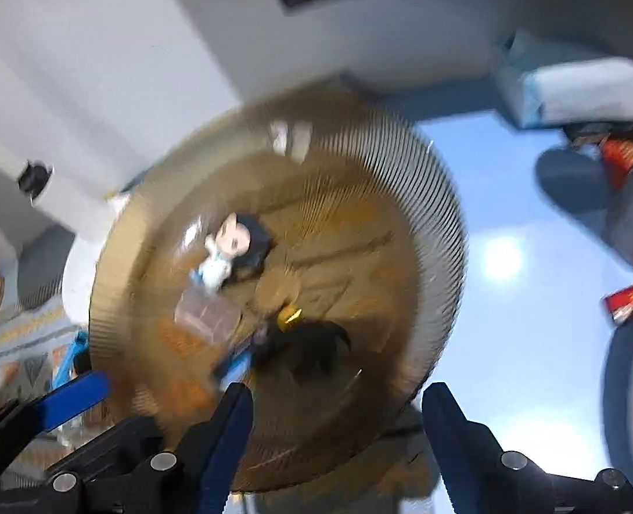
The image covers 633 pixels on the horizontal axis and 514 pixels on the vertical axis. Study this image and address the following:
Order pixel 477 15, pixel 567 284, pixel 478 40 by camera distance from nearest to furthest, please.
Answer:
pixel 567 284, pixel 477 15, pixel 478 40

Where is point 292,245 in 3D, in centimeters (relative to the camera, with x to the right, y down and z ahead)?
(-1.9, -0.9, 28.4)

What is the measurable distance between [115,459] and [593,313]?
0.274 meters

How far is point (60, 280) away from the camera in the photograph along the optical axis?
0.403m

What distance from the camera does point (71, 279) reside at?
363 mm

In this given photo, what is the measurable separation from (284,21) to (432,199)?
0.199 meters

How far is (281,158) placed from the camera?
0.304 metres

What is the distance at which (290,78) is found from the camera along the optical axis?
1.017 feet

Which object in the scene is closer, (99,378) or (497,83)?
(99,378)

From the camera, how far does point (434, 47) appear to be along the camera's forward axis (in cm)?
27.8

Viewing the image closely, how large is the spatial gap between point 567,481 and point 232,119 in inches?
12.07

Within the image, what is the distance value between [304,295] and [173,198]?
0.477 feet

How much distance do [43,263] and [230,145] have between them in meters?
0.393

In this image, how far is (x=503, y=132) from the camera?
269 mm

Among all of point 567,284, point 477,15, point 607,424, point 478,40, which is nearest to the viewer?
point 607,424

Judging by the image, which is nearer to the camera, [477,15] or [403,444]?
[403,444]

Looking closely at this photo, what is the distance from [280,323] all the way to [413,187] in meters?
0.132

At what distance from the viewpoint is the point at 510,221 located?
0.234 metres

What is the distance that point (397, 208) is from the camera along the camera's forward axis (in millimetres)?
262

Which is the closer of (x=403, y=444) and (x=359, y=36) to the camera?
(x=403, y=444)

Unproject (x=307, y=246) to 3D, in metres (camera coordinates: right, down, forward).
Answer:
(-0.007, -0.008, 0.279)

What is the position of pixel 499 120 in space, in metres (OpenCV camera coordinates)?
(0.160, -0.127, 0.275)

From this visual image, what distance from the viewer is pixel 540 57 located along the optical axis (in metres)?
0.214
